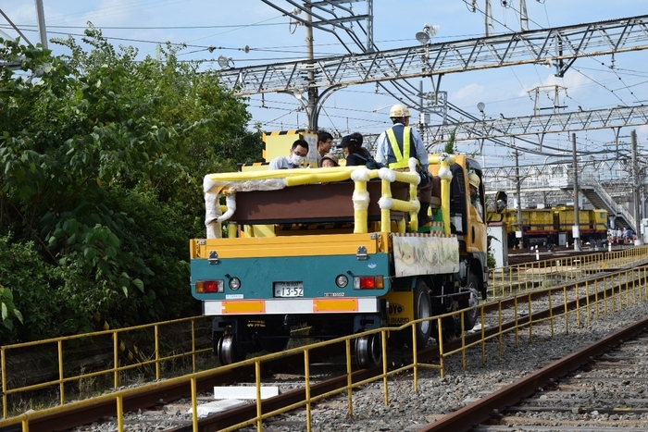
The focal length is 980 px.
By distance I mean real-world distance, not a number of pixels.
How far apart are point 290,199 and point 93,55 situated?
1085cm

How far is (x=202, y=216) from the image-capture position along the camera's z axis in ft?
61.6

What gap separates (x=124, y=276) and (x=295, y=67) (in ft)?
84.5

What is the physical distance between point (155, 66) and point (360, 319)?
39.1 ft

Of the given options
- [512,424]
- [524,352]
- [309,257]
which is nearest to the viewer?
[512,424]

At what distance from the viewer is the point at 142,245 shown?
15273 mm

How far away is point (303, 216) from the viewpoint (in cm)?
1197

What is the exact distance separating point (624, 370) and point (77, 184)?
793 cm

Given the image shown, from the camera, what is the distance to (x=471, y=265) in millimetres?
16500

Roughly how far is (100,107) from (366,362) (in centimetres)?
563

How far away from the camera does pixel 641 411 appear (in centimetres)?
923

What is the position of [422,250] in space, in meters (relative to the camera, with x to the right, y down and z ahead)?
(1.25, 0.43, 12.43)

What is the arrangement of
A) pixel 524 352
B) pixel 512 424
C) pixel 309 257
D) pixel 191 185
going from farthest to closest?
1. pixel 191 185
2. pixel 524 352
3. pixel 309 257
4. pixel 512 424

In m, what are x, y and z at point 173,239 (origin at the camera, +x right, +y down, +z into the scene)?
(-2.46, 0.38, 16.08)

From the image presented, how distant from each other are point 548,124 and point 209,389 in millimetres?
54730

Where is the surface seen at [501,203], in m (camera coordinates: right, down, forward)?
(3.07, -0.21, 17.05)

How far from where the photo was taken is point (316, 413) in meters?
9.80

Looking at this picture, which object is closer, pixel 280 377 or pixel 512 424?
pixel 512 424

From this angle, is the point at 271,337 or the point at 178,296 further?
the point at 178,296

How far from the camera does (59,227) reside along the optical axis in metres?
13.5

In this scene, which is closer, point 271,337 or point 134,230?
point 271,337

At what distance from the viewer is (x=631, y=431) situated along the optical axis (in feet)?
27.0

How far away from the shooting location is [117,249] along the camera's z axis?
1342 centimetres
